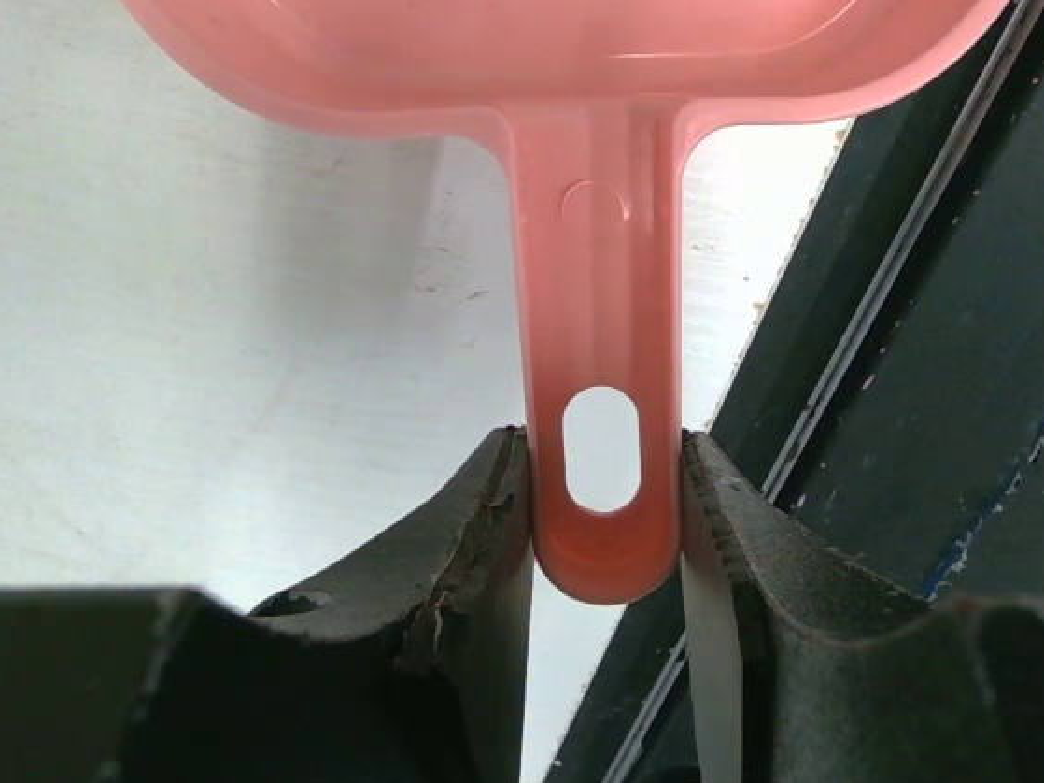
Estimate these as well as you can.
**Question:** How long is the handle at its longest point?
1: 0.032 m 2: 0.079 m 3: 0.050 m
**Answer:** 2

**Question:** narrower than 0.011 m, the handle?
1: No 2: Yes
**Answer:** 1

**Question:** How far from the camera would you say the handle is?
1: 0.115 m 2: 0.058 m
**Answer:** 1

